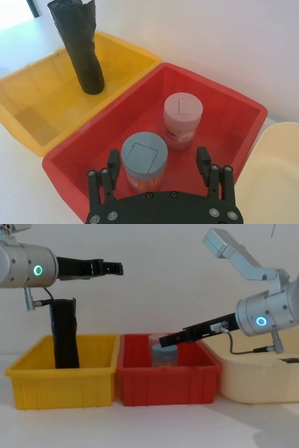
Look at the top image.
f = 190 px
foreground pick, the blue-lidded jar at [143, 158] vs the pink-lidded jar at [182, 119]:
blue-lidded jar
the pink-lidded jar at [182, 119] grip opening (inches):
1.7
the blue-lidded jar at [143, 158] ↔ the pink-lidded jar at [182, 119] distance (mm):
70
